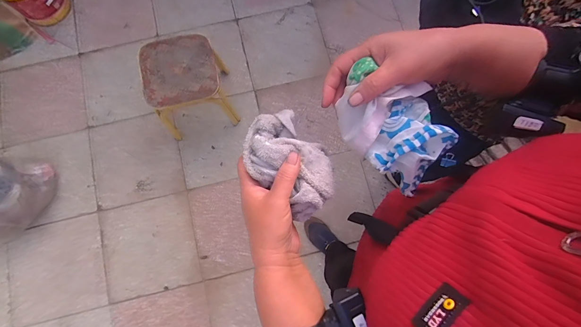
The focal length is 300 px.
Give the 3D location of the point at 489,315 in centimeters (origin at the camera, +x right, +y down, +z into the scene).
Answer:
(12.3, 9.4, 18.8)

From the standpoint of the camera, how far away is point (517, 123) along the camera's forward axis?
0.324 metres

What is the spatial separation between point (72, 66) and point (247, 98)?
0.957 metres

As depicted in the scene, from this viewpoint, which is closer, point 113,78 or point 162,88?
point 162,88

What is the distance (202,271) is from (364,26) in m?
1.549

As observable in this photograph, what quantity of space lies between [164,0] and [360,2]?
3.665 feet

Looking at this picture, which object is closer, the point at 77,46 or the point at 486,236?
the point at 486,236

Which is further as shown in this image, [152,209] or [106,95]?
[106,95]

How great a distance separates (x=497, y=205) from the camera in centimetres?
23.1

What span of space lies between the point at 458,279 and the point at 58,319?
67.90 inches

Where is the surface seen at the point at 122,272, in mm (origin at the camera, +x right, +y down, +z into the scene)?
(-762, 494, 1377)

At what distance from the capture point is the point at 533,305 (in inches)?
6.77

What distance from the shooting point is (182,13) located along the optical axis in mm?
1707

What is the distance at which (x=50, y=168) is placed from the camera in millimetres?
1454

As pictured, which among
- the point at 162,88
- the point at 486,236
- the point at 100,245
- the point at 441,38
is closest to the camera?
the point at 486,236

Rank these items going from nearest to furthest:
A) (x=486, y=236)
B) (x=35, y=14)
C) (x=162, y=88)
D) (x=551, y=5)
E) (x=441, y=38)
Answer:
1. (x=486, y=236)
2. (x=441, y=38)
3. (x=551, y=5)
4. (x=162, y=88)
5. (x=35, y=14)

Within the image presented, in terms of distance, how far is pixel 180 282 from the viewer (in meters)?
1.361

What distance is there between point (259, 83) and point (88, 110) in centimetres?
90.3

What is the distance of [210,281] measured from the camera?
1.363 m

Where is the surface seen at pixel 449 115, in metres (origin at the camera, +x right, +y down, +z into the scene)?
(0.306, -0.092, 0.582)

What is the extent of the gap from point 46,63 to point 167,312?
1.456 metres

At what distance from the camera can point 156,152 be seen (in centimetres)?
148.5

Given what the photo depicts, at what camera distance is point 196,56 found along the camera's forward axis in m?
1.188
